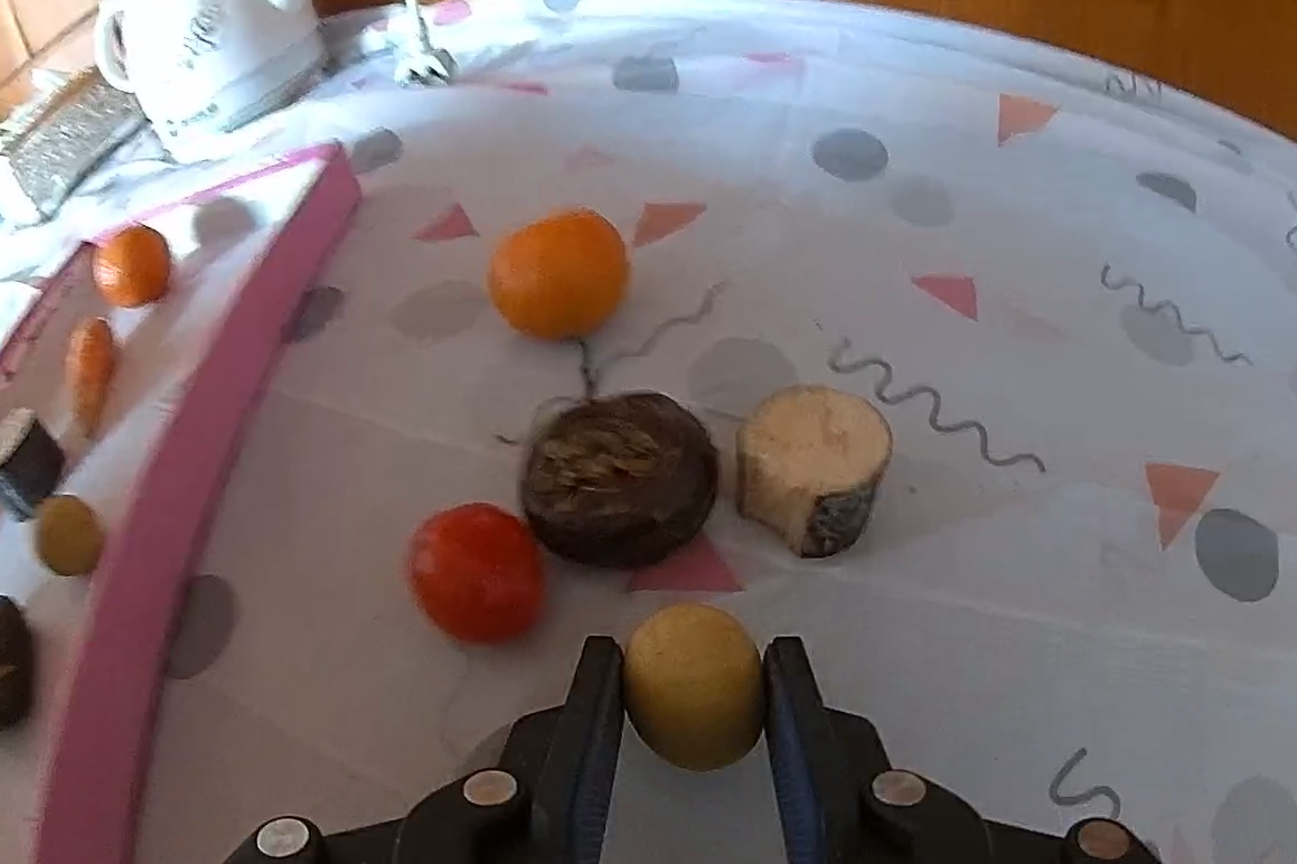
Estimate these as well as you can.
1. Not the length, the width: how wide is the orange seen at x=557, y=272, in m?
Around 0.041 m, I'd say.
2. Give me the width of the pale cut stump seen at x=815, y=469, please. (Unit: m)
About 0.032 m across.
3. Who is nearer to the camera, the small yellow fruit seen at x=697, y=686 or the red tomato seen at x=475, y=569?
The small yellow fruit is in front.
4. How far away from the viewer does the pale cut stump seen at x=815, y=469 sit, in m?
Somewhere near 0.142 m.
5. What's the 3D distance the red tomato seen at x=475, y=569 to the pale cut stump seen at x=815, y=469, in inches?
That's roughly 2.9 in.
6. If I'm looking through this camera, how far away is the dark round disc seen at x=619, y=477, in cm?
It's about 14.5 cm away.
